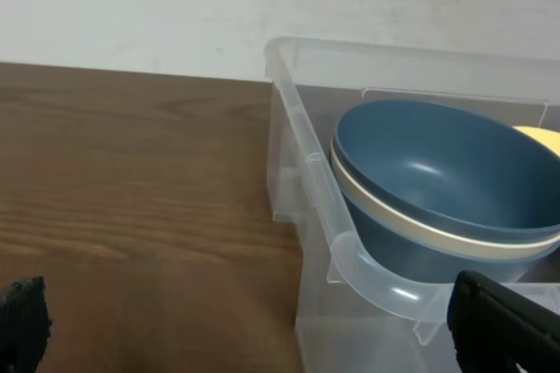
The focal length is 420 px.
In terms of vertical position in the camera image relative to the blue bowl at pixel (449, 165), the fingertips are further down.
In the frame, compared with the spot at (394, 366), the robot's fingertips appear higher.
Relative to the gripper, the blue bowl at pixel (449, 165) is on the right.
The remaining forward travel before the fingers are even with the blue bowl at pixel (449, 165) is 24.2 centimeters.
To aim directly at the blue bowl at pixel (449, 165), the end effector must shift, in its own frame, down.
